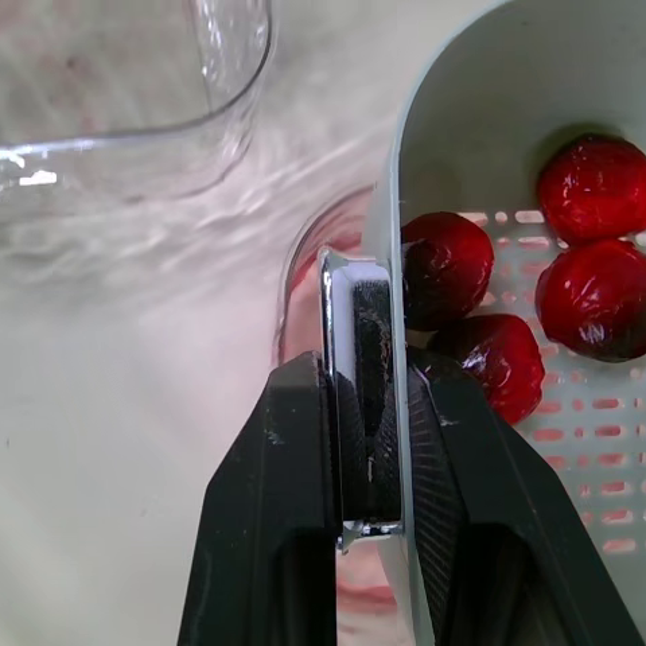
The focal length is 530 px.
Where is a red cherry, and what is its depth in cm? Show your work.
Position in the image: (604, 299)
Endpoints: (588, 245), (621, 361)
Span in the image = √((621 − 588)² + (361 − 245)²) = 121 px
Actual span ≈ 3.0 cm
Distance = focal length × actual span / span in the image = 530 × 3.0 / 121 = 13.1 cm
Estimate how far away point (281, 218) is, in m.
0.24
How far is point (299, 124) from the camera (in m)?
0.25
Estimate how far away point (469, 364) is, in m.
0.12
